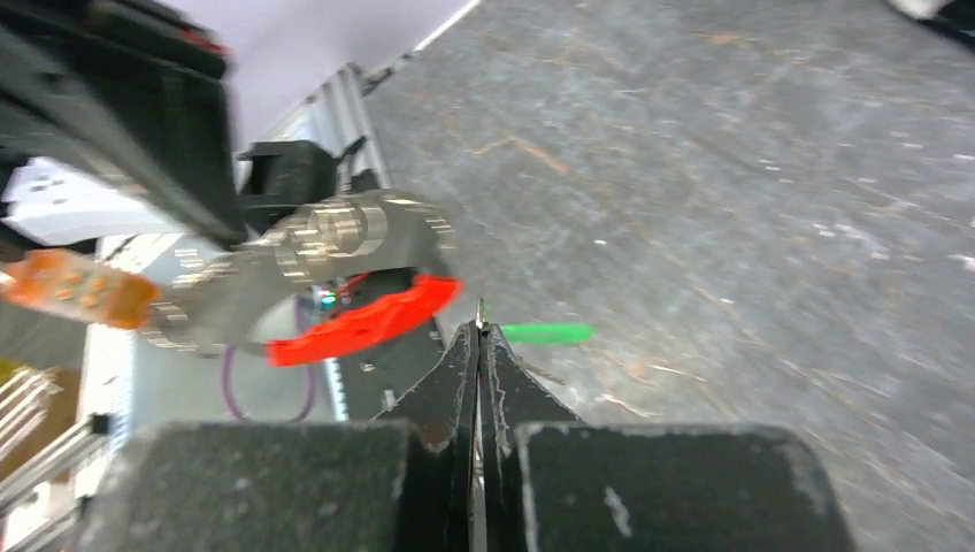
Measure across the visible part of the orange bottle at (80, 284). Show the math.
Physical span ≈ 7.9 cm
Edge pixels: (71, 317), (88, 257)
Span in the image = sqrt((88 - 71)^2 + (317 - 257)^2) = 62 px
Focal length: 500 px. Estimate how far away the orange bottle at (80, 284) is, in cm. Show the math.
Depth = focal length * physical span / span in the image = 500 * 7.9 / 62 = 63.7 cm
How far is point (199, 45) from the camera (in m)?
0.215
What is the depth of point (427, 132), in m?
0.553
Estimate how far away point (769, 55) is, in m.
0.383
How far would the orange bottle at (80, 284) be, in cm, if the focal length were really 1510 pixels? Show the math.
Depth = focal length * physical span / span in the image = 1510 * 7.9 / 62 = 192.4 cm
